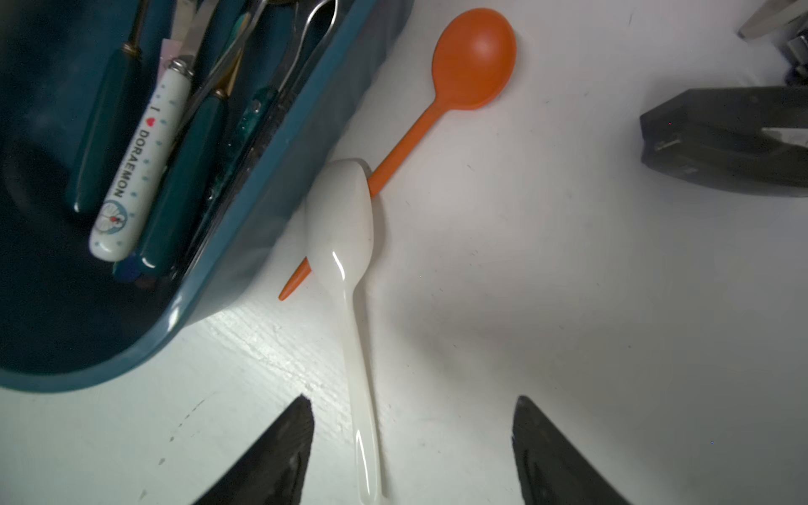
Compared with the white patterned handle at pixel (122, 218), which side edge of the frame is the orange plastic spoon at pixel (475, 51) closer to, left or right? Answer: right
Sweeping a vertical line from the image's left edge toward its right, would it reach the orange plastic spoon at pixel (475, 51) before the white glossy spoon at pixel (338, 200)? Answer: no
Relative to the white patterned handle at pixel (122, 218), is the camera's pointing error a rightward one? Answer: yes
